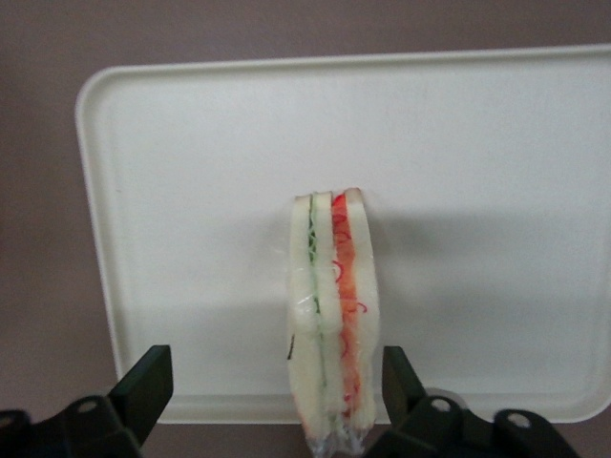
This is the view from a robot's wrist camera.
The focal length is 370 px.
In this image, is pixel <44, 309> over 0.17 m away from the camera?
yes
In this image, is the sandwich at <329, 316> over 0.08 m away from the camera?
yes
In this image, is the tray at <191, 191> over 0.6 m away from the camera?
no
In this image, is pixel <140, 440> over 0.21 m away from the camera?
no
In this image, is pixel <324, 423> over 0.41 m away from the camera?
no
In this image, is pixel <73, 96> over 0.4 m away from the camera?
no
